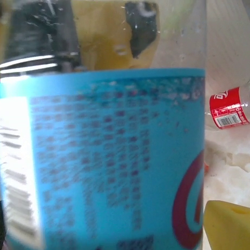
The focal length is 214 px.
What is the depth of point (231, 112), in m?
0.325
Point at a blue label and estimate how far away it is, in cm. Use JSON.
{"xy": [110, 172], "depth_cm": 5.4}
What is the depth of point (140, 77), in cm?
5.3
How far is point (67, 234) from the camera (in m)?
0.056
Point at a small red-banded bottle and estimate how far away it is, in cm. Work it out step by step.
Pixel: (234, 110)
Edges: (238, 87), (246, 125)
Span in pixels = √((246 − 238)² + (125 − 87)²) = 39 px
Real span ≈ 6.0 cm
Depth = focal length × real span / span in pixels = 214 × 6.0 / 39 = 32.9 cm
